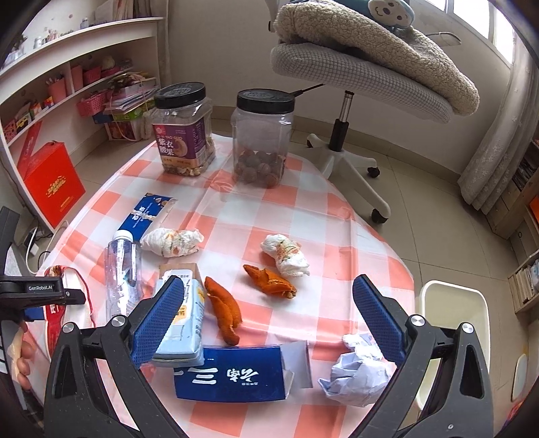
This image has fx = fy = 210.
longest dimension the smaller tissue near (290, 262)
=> 6.5 cm.
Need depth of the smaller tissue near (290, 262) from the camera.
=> 24.2 cm.
